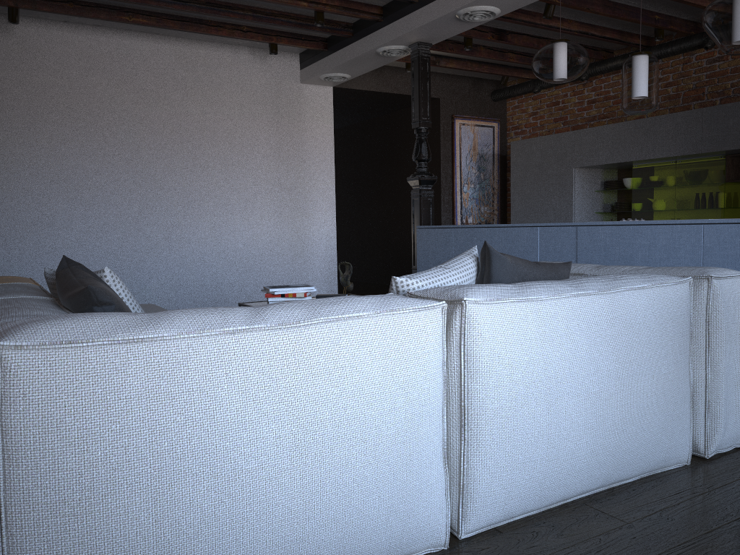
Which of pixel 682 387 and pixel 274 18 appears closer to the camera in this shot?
pixel 682 387

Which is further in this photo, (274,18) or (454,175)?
(454,175)

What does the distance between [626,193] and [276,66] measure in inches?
159

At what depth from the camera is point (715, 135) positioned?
5.44 m

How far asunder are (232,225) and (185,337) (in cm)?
553

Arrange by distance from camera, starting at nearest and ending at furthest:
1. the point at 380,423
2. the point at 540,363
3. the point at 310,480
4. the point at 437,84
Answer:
the point at 310,480, the point at 380,423, the point at 540,363, the point at 437,84

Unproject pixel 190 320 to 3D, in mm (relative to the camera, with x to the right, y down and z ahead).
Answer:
(-378, 82, 1351)

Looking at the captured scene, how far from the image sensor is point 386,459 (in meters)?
1.51

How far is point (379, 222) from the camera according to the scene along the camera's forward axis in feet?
30.7

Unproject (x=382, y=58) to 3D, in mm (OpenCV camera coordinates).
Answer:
(119, -2095, 6028)

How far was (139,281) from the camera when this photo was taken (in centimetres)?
623

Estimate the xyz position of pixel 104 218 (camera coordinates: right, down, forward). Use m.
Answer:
(-2.50, -0.59, 6.03)

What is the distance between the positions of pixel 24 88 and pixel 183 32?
1.51m

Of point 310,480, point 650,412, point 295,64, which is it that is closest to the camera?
point 310,480

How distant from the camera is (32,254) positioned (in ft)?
18.8

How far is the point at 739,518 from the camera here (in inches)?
71.2

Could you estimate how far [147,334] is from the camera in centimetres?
127

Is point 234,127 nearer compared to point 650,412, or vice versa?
point 650,412

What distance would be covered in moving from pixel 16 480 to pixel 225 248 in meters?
5.63

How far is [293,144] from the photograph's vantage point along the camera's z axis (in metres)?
6.98

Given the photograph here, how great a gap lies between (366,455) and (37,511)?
671 mm

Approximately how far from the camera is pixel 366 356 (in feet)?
4.90

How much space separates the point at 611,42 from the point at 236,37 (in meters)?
3.90
